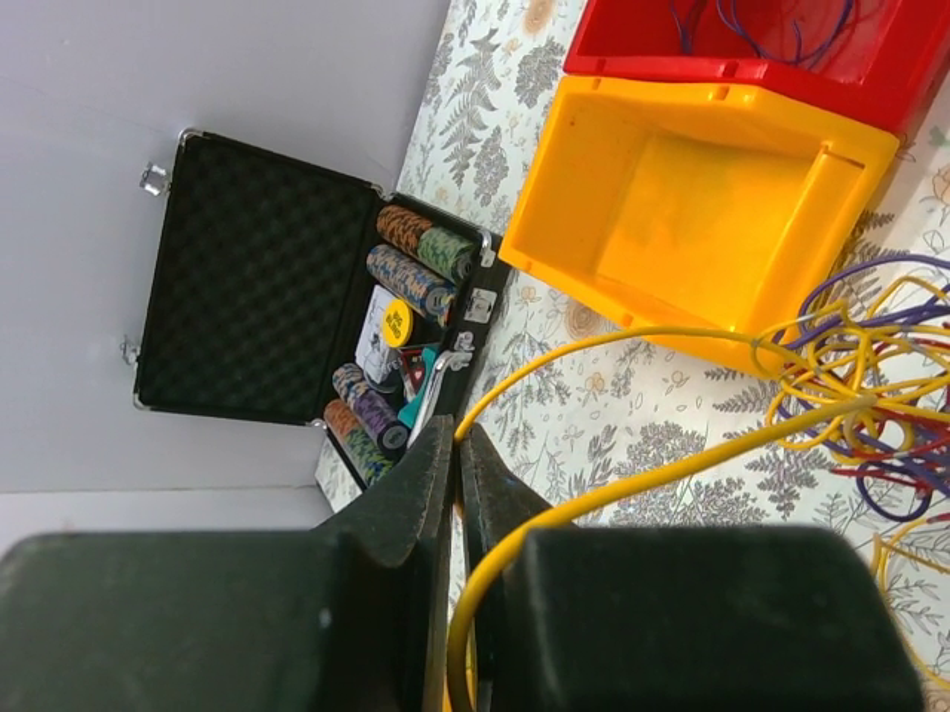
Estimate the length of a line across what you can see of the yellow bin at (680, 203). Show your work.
Real size: about 17.8 cm
Opposite edges: (538, 152), (835, 257)
Size in pixels = sqrt((835 - 538)^2 + (257 - 152)^2) = 315 px
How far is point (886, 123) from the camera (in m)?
0.249
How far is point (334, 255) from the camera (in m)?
0.652
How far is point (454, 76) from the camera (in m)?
0.616
